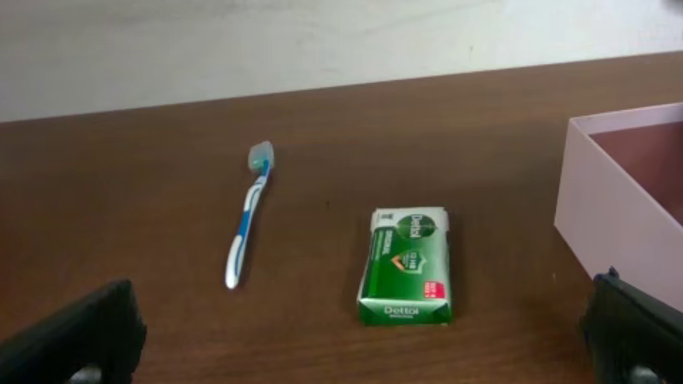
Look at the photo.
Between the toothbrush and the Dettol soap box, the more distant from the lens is the toothbrush.
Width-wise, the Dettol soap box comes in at 52 millimeters.
